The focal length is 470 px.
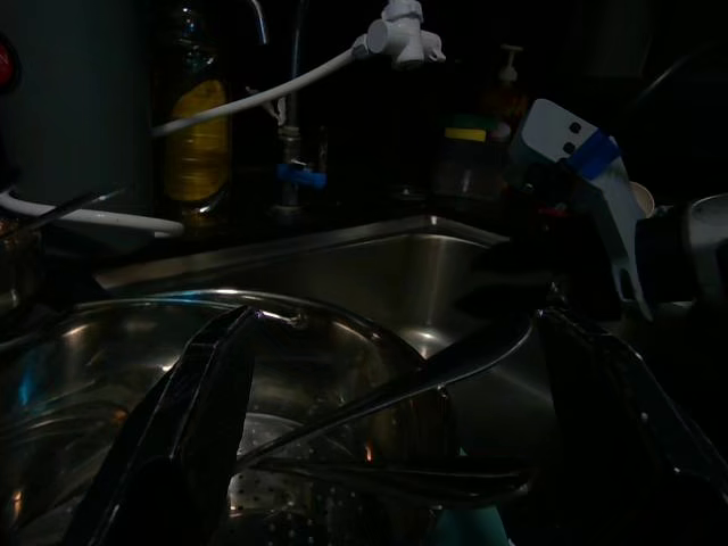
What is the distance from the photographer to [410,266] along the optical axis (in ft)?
2.28

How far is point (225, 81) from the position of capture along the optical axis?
52.1 centimetres

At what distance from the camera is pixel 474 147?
81.7 centimetres

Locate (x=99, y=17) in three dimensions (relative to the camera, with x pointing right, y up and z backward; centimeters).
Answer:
(-21.3, 18.9, -35.7)

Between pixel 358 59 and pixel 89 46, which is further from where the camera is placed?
pixel 358 59

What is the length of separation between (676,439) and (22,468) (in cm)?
22.8

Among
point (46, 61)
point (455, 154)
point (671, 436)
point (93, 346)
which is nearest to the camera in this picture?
point (671, 436)

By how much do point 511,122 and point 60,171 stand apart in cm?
73.5

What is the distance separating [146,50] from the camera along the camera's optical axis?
15.95 inches

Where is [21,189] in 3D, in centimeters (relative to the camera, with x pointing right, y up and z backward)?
(-28.9, 5.8, -37.3)

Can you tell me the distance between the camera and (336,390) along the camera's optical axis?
0.21 metres

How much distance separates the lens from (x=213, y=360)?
0.08m

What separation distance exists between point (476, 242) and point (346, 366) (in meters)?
0.53

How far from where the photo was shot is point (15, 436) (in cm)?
18.4

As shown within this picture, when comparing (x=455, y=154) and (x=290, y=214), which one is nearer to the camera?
(x=290, y=214)

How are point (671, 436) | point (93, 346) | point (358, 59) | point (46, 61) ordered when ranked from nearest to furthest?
point (671, 436) → point (93, 346) → point (46, 61) → point (358, 59)

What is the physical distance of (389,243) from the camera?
665mm

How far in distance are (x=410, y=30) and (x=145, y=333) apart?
14.80 inches

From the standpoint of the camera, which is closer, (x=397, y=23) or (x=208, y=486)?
(x=208, y=486)

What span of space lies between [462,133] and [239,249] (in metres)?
0.47

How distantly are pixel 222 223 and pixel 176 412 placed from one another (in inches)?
19.87

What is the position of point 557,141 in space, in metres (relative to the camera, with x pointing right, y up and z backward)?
(0.096, 0.062, -0.238)

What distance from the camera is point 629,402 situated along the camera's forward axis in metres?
0.07
